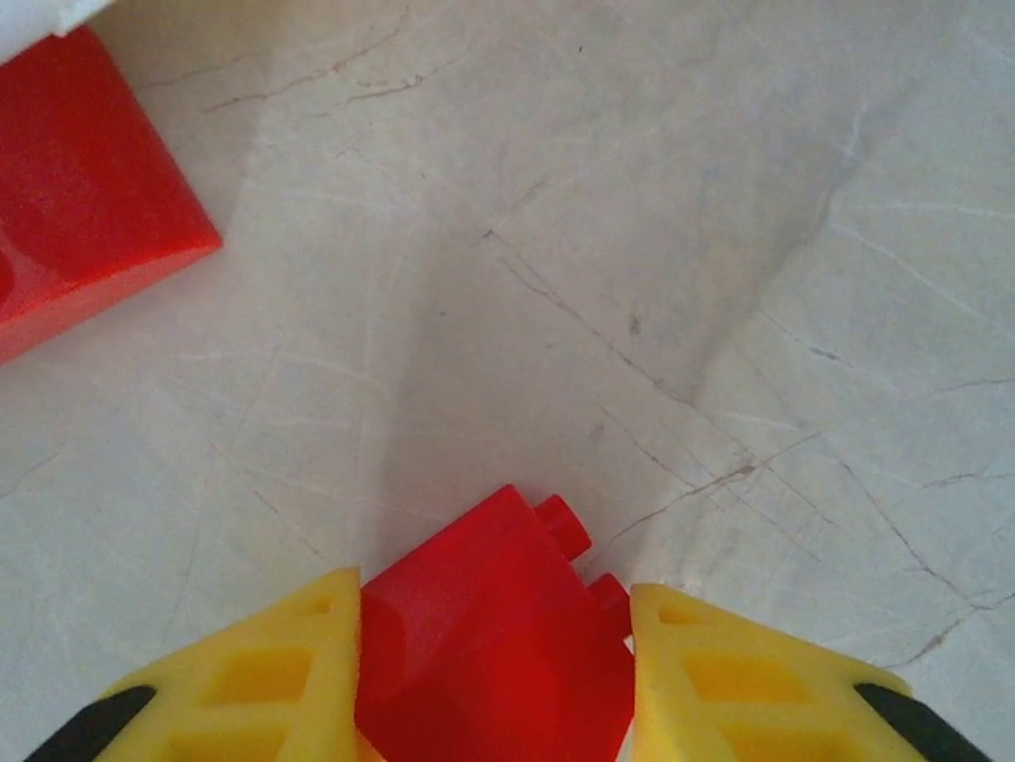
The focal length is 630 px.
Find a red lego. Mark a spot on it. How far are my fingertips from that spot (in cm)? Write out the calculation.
Where the fingertips would meet: at (503, 618), depth ≈ 9.3 cm
Red lego: at (492, 550), depth ≈ 8.8 cm
Ahead = object depth - fingertip depth = 8.8 - 9.3 = -0.5 cm
Right of the fingertips ≈ -0.2 cm
Down from the fingertips ≈ -1.2 cm
Distance = √(ahead² + right² + down²) = √((-0.5)² + (-0.2)² + (-1.2)²) = 1.3 cm
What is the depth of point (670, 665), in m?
0.067
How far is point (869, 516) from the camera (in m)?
0.110
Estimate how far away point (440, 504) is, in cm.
9.7
